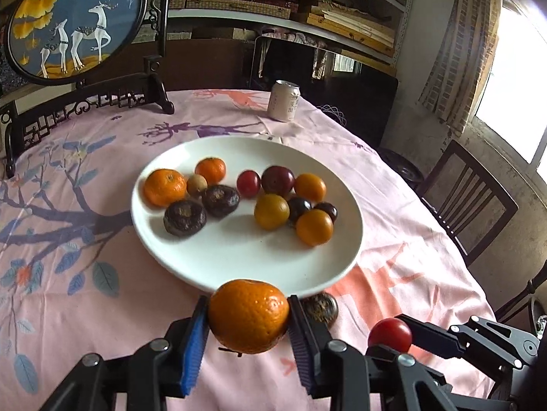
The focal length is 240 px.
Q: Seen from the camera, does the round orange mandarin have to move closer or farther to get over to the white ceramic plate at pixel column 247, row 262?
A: Farther.
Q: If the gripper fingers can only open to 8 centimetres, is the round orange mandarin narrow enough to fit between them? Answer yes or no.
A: Yes.
